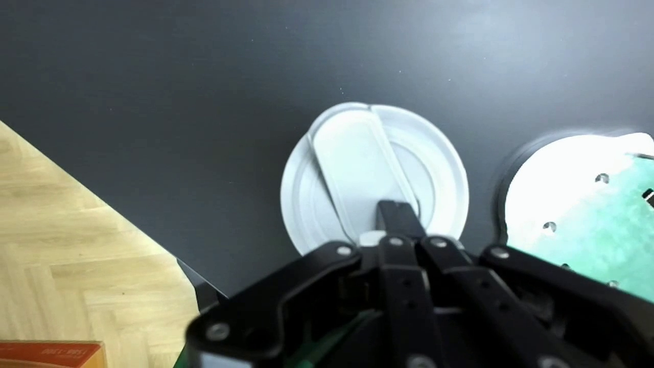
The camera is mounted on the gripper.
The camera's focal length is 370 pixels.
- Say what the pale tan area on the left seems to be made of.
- Wood, or a wood-look material
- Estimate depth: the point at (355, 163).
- about 18.3 cm
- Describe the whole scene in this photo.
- A black gripper reaches in from the bottom edge over a dark, smooth surface, close to a round white object with a raised band across it. A white and green object with small holes sits at the right. Light wooden flooring and the corner of a red and orange box show at the lower left.
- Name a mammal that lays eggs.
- The platypus is a mammal that lays eggs.
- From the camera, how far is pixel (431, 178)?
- about 19.3 cm
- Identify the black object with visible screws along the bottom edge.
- It appears to be the robot's or hand-held device's gripper.
